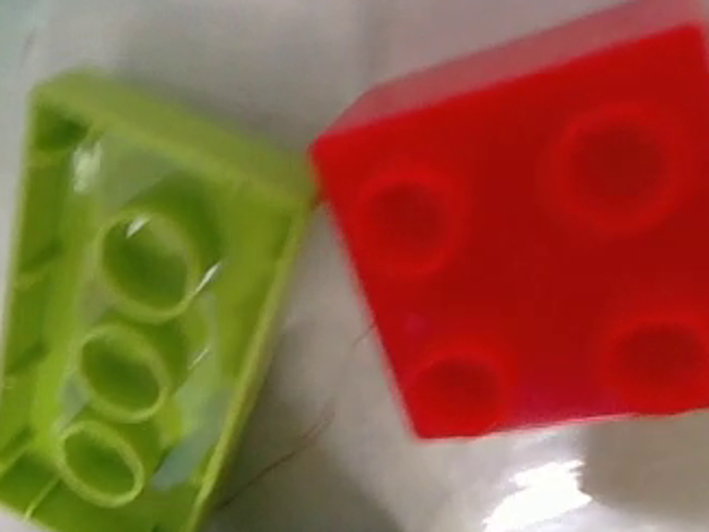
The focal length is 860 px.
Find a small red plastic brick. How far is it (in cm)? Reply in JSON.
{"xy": [533, 200], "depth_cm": 6.9}
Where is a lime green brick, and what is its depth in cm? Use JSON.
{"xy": [162, 220], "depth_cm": 9.4}
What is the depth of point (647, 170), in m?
0.065
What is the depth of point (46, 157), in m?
0.097
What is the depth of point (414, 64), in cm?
8.5
